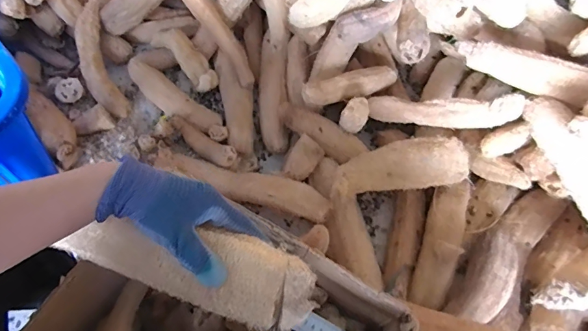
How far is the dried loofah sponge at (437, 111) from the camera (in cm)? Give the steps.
Edge pixels: (369, 114), (524, 110)
Physical size ≈ 32.2 cm
Apparent size = √((524 − 369)² + (114 − 110)²) = 155 px
Focal length ≈ 410 px
Depth = focal length × physical size / apparent size = 410 × 32.2 / 155 = 85.2 cm
